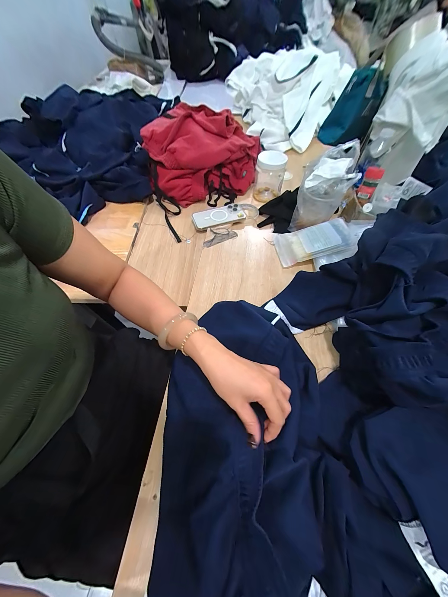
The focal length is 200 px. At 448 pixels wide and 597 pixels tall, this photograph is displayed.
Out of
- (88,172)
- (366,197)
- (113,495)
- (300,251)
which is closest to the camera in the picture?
(113,495)

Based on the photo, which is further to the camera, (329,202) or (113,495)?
(329,202)

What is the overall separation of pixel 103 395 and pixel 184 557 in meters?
0.23

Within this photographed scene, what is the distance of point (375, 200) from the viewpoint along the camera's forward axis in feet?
1.70

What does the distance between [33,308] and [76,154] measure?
0.79 m

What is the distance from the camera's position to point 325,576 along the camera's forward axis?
225mm

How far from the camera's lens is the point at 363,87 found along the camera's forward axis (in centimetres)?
55.2

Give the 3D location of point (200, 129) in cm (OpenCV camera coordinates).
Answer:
(-7.2, -53.0, 65.5)

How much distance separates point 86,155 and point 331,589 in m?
1.12

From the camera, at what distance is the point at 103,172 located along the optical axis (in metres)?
0.68

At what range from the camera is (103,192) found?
26.70 inches

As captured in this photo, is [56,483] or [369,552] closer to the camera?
[369,552]

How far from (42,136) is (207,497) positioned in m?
1.12

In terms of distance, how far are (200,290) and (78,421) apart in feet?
1.02

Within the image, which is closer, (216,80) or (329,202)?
(329,202)

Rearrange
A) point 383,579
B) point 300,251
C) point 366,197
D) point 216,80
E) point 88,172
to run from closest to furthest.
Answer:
point 383,579
point 300,251
point 366,197
point 88,172
point 216,80

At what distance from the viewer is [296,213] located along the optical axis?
1.892 ft

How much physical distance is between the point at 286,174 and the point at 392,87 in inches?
12.72

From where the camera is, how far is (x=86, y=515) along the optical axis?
0.28 meters

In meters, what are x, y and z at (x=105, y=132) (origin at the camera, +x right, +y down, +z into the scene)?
(-0.442, -0.616, 0.779)

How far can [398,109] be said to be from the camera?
1.684 feet

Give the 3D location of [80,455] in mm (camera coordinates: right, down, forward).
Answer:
(-192, 213, 266)

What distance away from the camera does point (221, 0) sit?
1221mm
